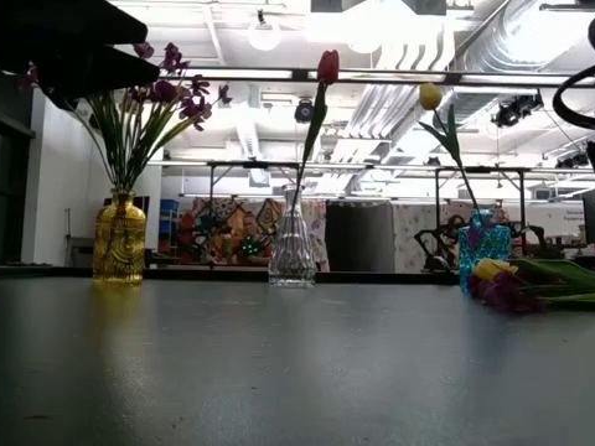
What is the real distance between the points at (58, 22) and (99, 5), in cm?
2.7
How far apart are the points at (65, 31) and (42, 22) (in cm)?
1.2
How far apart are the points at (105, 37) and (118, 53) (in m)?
0.065
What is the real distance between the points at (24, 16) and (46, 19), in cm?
1.1
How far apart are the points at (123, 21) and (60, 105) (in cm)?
13.0
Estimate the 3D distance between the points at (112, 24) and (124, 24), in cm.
0.7
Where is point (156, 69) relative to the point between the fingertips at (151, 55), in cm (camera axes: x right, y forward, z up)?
-0.4, 2.4, -0.1
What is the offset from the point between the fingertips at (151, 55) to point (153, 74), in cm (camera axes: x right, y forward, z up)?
-0.7, 2.3, -0.5
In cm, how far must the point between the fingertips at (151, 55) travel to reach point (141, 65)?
2.7
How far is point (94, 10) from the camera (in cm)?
24.4
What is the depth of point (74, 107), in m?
0.347
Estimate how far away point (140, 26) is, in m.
0.254
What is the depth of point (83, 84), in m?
0.304
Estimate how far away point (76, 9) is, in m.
0.241
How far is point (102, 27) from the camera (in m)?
0.245
